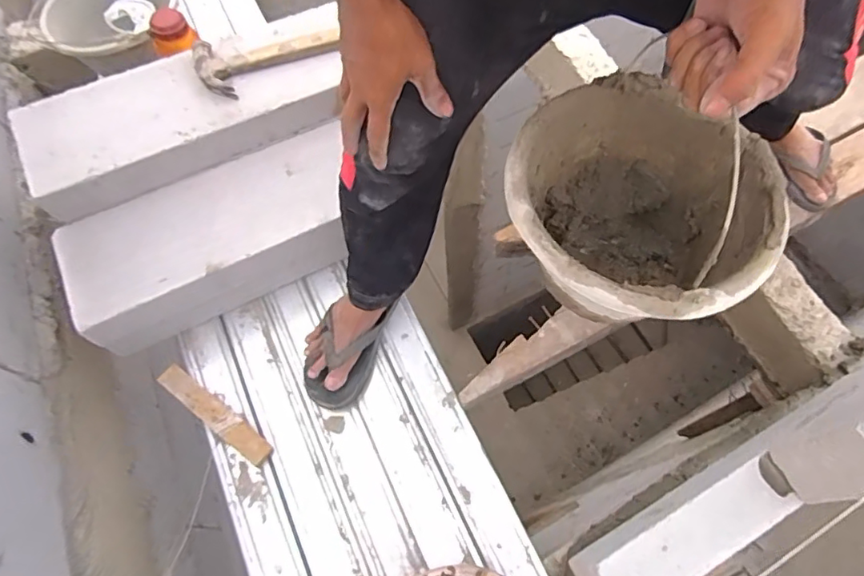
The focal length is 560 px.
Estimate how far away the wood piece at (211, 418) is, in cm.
91.7
